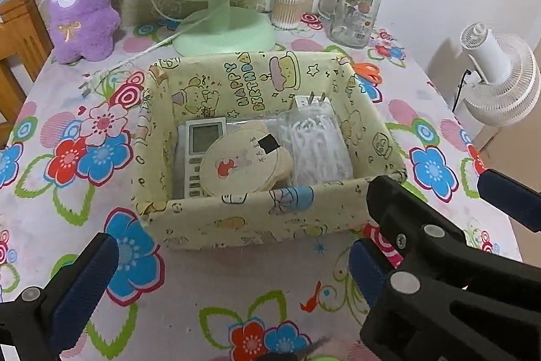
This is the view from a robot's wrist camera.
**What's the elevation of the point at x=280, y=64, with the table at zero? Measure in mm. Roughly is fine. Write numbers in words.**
eighty-seven millimetres

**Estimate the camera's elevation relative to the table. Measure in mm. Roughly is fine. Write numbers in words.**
two hundred fifty-one millimetres

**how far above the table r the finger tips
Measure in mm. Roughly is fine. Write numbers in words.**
one hundred twenty-four millimetres

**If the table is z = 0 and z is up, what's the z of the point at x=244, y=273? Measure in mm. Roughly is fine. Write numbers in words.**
zero millimetres

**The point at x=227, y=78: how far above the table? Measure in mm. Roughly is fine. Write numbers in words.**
seventy-five millimetres

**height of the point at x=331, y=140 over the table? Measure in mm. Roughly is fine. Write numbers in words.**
fifty-three millimetres

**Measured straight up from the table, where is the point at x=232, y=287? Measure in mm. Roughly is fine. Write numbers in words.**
zero millimetres

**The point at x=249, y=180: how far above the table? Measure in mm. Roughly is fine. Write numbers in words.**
fifty-six millimetres

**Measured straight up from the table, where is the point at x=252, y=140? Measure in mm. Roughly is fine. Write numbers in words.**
fifty-eight millimetres

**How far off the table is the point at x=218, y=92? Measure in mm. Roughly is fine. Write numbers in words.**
fifty-eight millimetres

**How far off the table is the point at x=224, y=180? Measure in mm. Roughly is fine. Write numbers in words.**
forty-seven millimetres

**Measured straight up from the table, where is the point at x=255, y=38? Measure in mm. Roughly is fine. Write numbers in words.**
seventeen millimetres

